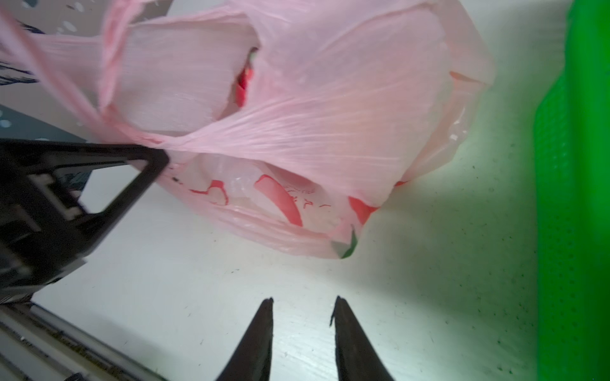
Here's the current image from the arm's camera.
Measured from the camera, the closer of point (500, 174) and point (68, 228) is point (68, 228).
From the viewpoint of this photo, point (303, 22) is 10 centimeters away.
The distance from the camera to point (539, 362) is 16 centimeters.
